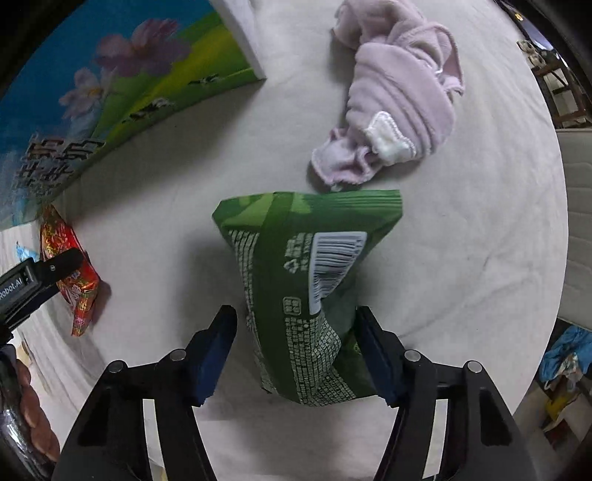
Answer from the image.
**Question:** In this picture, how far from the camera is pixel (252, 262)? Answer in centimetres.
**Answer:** About 7.9 cm

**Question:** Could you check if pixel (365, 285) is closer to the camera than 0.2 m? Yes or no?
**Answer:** Yes

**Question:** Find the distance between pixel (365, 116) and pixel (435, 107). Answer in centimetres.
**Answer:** About 3.4 cm

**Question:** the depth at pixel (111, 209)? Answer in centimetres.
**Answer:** About 12.3 cm

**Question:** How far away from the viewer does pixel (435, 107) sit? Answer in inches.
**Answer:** About 2.8 in

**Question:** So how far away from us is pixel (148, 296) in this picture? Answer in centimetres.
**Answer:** About 13.1 cm

